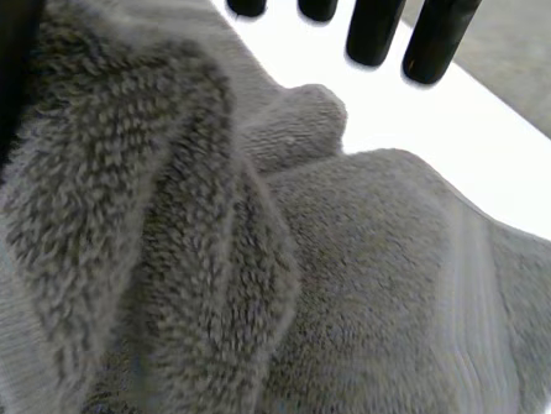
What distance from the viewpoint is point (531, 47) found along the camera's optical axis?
58.9 centimetres

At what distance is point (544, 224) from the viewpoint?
48.0cm

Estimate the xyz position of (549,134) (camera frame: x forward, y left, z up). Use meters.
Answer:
(0.592, -0.320, 0.087)

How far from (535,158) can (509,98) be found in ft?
0.353

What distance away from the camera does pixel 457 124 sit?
0.544 meters

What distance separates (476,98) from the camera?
0.597 meters

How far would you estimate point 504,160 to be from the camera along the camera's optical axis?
52.7cm

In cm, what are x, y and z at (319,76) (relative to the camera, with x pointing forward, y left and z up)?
(51.9, -4.7, 14.1)

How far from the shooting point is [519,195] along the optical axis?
0.496 m

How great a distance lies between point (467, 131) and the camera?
54.1 cm

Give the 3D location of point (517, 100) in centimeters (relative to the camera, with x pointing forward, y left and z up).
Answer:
(61.2, -29.5, 13.1)

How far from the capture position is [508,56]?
24.04 inches

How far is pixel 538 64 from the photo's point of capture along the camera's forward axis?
588mm
